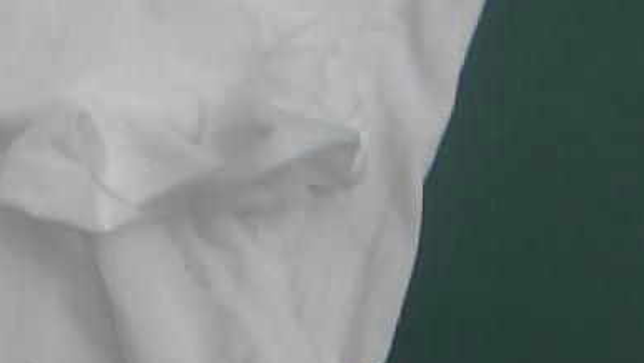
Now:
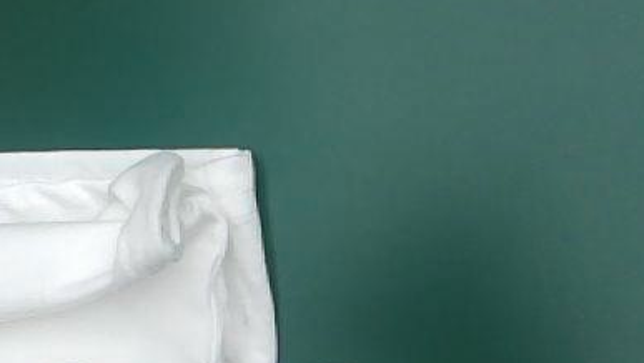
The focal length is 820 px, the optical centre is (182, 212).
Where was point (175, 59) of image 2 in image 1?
out of view
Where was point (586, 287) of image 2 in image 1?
out of view
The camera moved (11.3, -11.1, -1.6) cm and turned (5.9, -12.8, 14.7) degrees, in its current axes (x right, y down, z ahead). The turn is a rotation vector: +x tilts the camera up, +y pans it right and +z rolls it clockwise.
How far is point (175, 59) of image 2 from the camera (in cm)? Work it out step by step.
Same point in image 1: out of view, so can't triangulate
Estimated depth ≈ 29.2 cm
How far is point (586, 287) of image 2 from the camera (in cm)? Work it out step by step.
Same point in image 1: out of view, so can't triangulate
Estimated depth ≈ 24.6 cm
